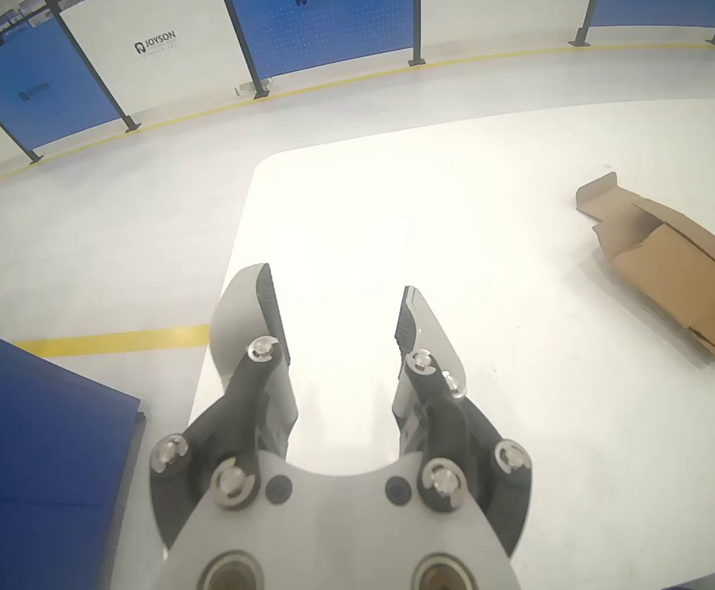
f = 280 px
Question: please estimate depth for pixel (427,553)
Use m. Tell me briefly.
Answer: Pixel (427,553) sits about 0.05 meters away.

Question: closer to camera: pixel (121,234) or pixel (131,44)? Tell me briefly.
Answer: Pixel (121,234), it seems.

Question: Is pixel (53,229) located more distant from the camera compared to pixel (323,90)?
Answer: Nope.

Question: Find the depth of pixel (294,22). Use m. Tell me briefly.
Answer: Close to 2.25 meters.

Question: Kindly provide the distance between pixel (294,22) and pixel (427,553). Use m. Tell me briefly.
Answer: Looks like 3.29 meters.

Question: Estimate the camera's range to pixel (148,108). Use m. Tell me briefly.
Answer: That's 2.62 meters.

